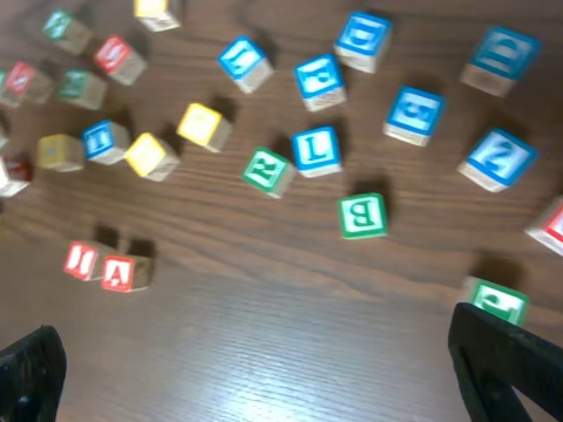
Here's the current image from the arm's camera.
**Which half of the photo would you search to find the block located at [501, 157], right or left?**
right

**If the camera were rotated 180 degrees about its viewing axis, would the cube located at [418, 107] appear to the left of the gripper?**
yes

